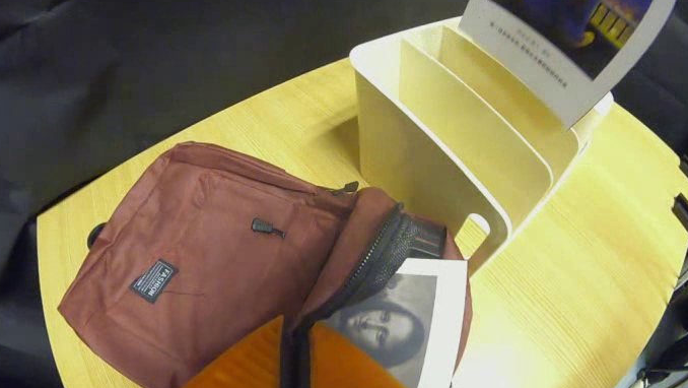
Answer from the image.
Given 20 cm, is the maroon schoolbag seen at (x=184, y=260) nearer the camera than that? Return a boolean. False
So is point (x=523, y=294) further from the camera than 65 cm, would you say? Return a boolean. False
how far point (x=98, y=19) from the maroon schoolbag seen at (x=184, y=260)
Give it in cm. Use a full sentence. The distance separating point (x=98, y=19) and the maroon schoolbag seen at (x=184, y=260) is roughly 35.3 cm.
What's the depth of point (x=98, y=19) in this frame in cm? Use a full sentence. As far as I can tell, point (x=98, y=19) is 25.7 cm from the camera.
Give me the range from the camera to point (x=141, y=42). Give it in cm. Use a full sentence. From where the picture was taken, point (x=141, y=42) is about 32.7 cm away.
Estimate the camera's range to point (x=114, y=333). Give it in cm. Tell me briefly. The range from the camera to point (x=114, y=333) is 22.5 cm.
What is the true 3D distance from point (x=187, y=359) to point (x=114, y=333) in cm? Tell me briefly. From point (x=187, y=359) to point (x=114, y=333) it is 7.8 cm.
Range to point (x=187, y=359) in cm? Tell me briefly. The range from the camera to point (x=187, y=359) is 24.1 cm.
